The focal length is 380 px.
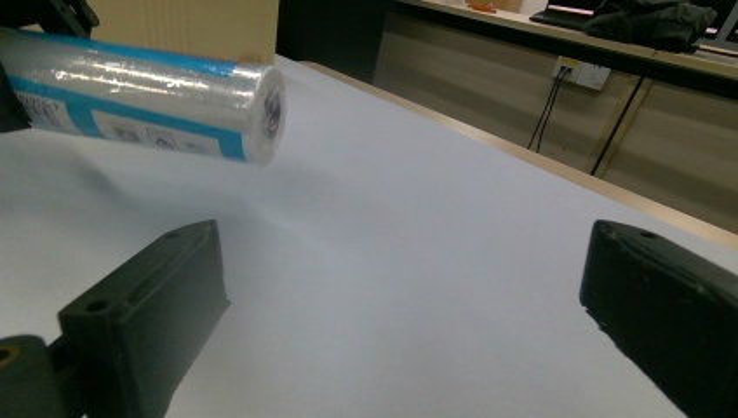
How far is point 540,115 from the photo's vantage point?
4.669ft

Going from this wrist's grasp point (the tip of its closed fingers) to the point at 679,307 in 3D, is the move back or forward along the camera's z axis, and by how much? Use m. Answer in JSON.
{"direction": "back", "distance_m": 0.045}

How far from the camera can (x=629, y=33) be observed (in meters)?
1.16

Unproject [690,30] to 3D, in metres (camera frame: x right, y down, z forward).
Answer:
(0.984, -0.545, 1.151)

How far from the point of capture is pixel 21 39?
0.21m

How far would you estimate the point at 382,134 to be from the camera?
43.8cm

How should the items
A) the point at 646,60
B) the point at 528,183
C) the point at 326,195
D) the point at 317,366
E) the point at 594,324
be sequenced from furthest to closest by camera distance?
the point at 646,60
the point at 528,183
the point at 326,195
the point at 594,324
the point at 317,366

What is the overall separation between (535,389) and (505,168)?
0.876ft

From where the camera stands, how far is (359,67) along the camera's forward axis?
1.28 metres

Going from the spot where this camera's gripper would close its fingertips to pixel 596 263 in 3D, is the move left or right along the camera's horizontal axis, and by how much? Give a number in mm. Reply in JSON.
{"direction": "right", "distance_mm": 44}

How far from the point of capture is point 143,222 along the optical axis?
252 millimetres

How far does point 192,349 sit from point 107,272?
17.7 centimetres

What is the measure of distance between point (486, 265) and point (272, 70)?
0.611 feet

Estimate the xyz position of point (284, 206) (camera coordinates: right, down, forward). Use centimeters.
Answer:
(-6.4, -0.2, 29.0)

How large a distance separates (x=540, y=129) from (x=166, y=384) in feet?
5.18

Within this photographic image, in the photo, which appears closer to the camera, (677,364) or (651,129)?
(677,364)

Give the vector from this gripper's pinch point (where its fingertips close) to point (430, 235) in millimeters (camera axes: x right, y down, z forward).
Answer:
(38, 14, 171)

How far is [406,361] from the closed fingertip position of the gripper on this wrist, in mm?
105

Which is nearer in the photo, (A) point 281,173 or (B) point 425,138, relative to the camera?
(A) point 281,173

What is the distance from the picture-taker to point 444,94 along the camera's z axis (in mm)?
1669

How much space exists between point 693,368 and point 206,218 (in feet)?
0.86

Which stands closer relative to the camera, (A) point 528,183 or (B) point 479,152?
(A) point 528,183

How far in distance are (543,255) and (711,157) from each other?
126.4 centimetres

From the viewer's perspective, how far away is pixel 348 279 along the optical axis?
23.3cm

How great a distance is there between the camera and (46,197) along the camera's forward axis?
260mm

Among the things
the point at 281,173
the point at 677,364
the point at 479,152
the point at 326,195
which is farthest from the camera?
the point at 479,152

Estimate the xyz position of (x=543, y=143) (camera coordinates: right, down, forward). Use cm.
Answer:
(67.6, -25.0, 145.2)
